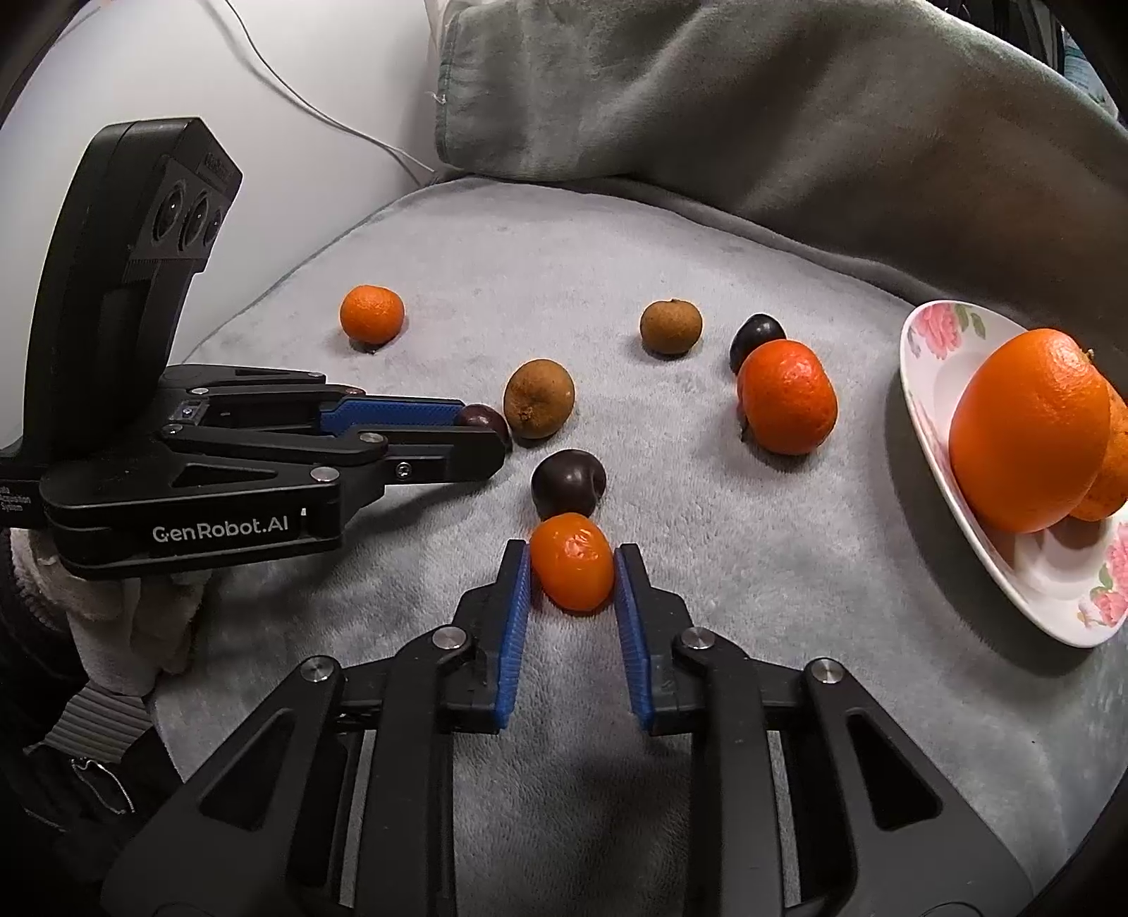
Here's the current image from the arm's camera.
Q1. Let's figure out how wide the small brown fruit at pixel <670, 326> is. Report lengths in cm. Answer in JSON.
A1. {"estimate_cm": 2.7}

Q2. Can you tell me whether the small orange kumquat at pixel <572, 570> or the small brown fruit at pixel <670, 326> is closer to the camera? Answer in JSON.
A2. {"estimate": "small orange kumquat"}

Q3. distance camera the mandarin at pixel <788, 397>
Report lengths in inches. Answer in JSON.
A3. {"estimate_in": 4.9}

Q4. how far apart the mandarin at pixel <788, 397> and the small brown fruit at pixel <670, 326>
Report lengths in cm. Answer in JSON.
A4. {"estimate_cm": 6.5}

